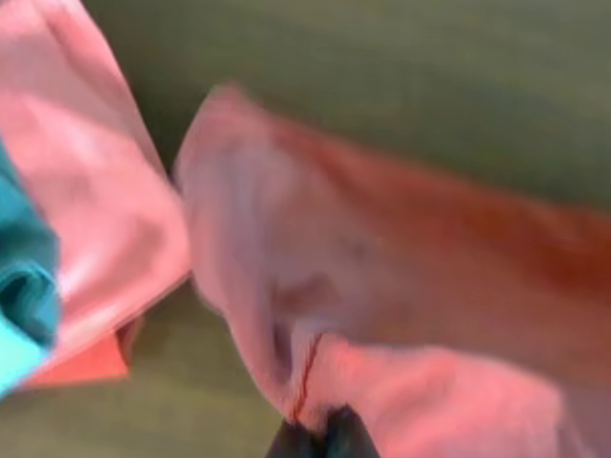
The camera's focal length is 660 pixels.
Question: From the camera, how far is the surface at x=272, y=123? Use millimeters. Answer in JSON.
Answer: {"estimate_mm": 440}

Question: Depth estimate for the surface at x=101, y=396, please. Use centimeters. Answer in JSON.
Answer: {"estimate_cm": 37.4}

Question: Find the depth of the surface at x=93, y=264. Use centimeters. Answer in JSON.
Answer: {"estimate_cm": 32.7}

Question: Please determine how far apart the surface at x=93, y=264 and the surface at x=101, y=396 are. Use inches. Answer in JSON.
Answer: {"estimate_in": 3.6}

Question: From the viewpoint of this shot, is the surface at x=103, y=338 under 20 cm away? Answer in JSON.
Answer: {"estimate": false}

